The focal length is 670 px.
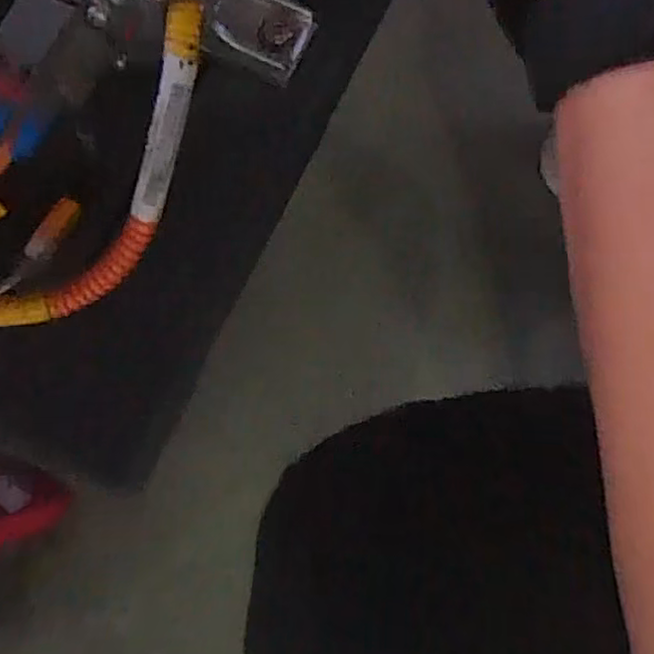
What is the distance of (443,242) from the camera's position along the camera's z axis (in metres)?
0.644

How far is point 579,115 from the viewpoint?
0.155m

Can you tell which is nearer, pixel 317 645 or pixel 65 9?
pixel 65 9

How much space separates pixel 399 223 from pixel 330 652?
44.0cm

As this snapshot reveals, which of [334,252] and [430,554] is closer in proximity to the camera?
[430,554]

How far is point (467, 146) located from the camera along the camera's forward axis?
624mm

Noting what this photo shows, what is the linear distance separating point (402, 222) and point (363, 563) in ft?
1.336

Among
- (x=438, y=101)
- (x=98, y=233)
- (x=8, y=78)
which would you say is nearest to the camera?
(x=8, y=78)

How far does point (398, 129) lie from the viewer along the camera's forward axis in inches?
24.20

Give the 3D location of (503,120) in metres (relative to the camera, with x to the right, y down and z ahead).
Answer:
(0.163, -0.193, 0.613)

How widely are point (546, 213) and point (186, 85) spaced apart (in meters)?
0.493

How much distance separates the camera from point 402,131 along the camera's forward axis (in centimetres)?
61.6

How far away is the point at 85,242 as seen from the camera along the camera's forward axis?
0.857 ft

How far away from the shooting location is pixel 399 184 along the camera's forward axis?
634 mm

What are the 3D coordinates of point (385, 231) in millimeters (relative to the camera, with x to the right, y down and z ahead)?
(56, -94, 641)

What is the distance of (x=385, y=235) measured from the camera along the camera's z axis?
25.24 inches

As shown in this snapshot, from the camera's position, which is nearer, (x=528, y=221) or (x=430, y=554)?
(x=430, y=554)

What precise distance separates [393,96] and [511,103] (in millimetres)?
108

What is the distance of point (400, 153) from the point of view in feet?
2.049

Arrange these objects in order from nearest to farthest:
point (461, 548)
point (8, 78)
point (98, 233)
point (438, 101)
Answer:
point (8, 78) → point (98, 233) → point (461, 548) → point (438, 101)

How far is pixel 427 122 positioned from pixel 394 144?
3.6 cm

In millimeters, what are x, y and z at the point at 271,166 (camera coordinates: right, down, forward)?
(-29, -85, 342)

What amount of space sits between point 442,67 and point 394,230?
0.155m
